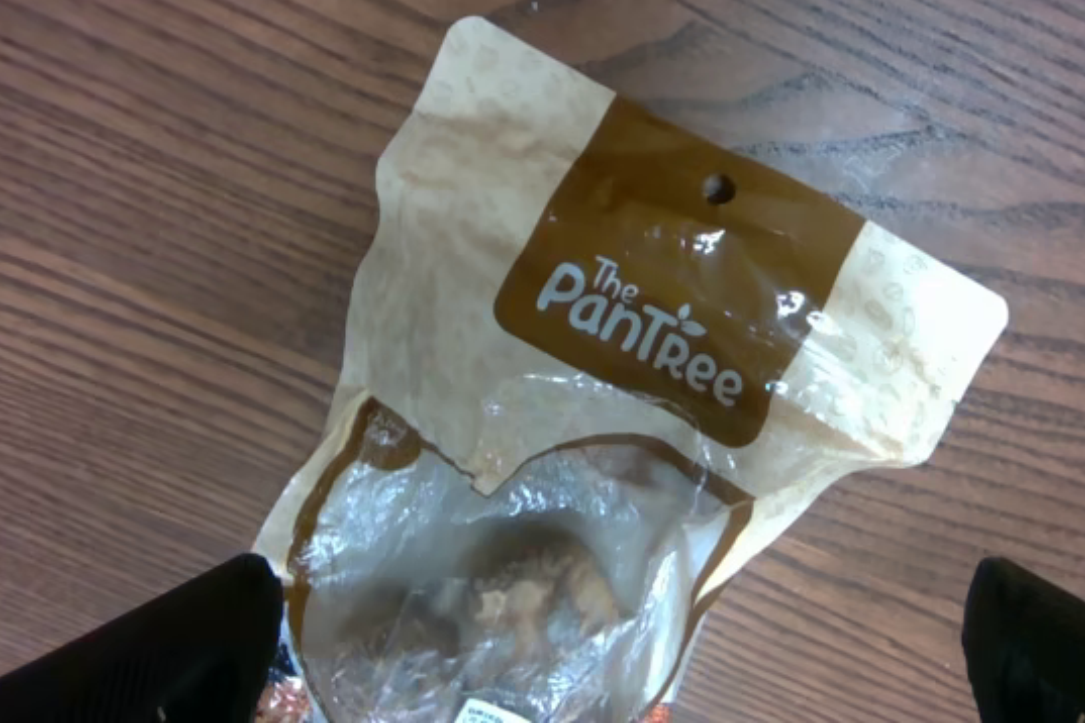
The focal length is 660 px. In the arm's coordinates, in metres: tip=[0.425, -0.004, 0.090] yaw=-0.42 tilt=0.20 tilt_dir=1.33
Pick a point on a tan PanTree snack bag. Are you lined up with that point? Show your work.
Tan PanTree snack bag: at (655, 346)
Going straight down, the gripper lands at: (619, 429)
Gap right in the image ~ 0.007 m
Gap up in the image ~ 0.021 m
Image right, in the arm's axes = (cos(yaw), sin(yaw)) = (cos(-0.42), sin(-0.42)) = (0.913, -0.408)
Image up, in the arm's axes = (-sin(yaw), cos(yaw)) = (0.408, 0.913)
Move = gap right * image right + gap up * image up = 0.007 * (0.913, -0.408) + 0.021 * (0.408, 0.913) = (0.015, 0.016) m
Goal = tip + move = (0.425, -0.004) + (0.015, 0.016) = (0.440, 0.012) m
Length of the move = sqrt(0.015**2 + 0.016**2) = 0.022 m
Lined up (within 0.02 m)? 0.022 >= 0.02, so no
